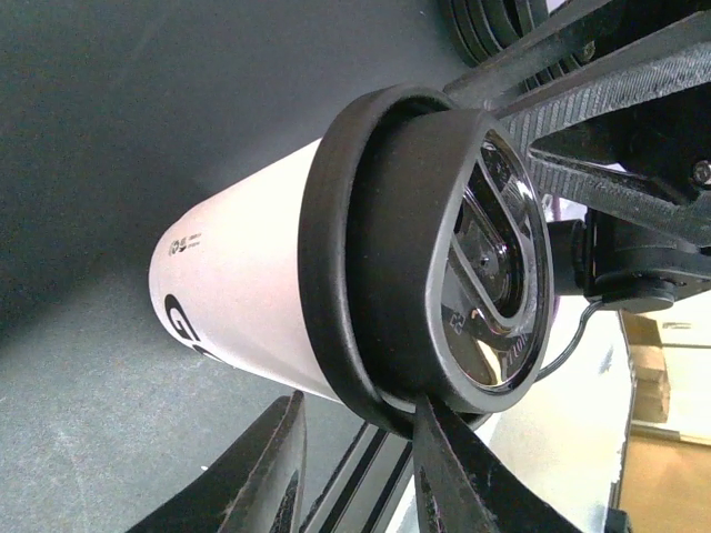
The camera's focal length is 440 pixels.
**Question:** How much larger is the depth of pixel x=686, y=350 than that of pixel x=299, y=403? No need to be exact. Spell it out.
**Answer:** three hundred nine centimetres

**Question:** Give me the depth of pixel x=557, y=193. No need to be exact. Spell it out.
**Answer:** thirteen centimetres

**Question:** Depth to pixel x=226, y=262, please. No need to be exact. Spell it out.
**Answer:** eleven centimetres

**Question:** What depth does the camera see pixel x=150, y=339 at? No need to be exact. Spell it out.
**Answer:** sixteen centimetres

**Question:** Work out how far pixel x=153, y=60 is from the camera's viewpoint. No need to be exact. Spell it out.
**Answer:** seventeen centimetres

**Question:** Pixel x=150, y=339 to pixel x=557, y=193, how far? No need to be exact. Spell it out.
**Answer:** fifteen centimetres

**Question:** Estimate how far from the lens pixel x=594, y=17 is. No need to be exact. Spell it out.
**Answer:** fourteen centimetres

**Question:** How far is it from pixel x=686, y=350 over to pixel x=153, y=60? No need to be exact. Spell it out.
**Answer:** three hundred ninety-eight centimetres

